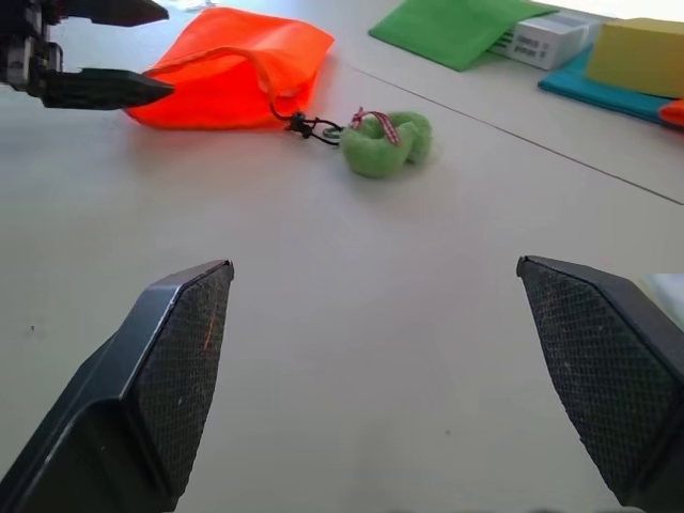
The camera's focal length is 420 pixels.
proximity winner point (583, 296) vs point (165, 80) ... Point (583, 296).
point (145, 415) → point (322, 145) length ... 26.6 cm.
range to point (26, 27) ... 24.3 cm.
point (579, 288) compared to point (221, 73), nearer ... Point (579, 288).
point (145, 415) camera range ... 5.9 cm.
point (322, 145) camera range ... 30.4 cm.
